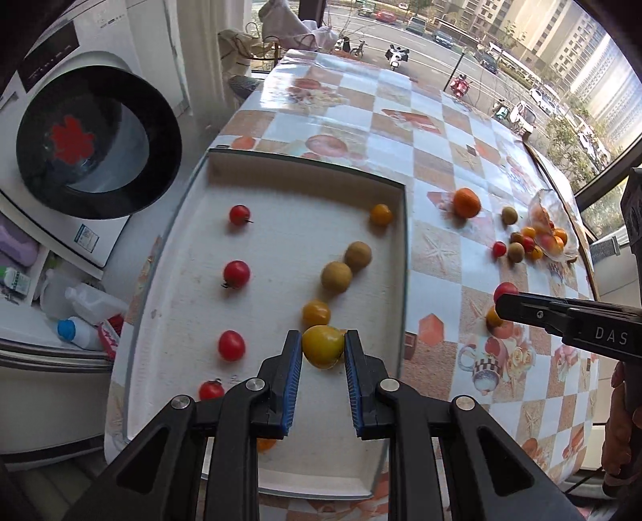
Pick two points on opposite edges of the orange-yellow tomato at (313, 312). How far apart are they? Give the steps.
Real size ≈ 2.3 cm
Edges: (301, 315), (330, 310)
Size in pixels = sqrt((330 - 301)^2 + (315 - 310)^2) = 29 px
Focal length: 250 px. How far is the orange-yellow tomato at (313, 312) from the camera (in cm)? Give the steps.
Depth = focal length * real size / size in pixels = 250 * 2.3 / 29 = 19.8 cm
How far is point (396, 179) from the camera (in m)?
0.277
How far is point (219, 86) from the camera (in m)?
0.749
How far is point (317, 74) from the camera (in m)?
0.348
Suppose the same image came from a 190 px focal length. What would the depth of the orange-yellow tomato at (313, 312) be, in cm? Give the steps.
Depth = focal length * real size / size in pixels = 190 * 2.3 / 29 = 15.1 cm
